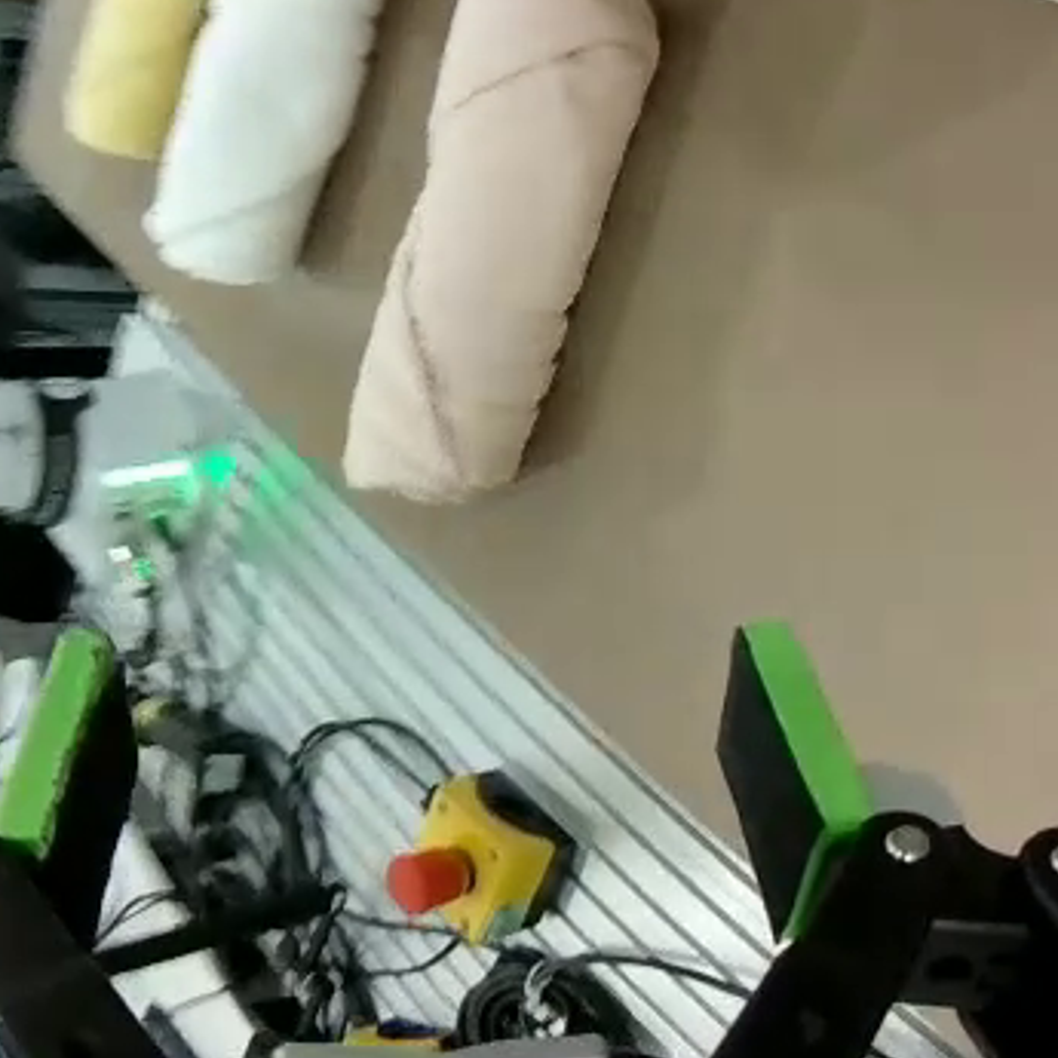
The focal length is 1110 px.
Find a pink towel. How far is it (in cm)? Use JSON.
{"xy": [550, 53], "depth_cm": 37.8}
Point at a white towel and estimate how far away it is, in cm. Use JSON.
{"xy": [277, 69], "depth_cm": 51.4}
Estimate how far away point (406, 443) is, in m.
0.43
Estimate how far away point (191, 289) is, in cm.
68.6
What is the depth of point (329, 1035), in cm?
80.1
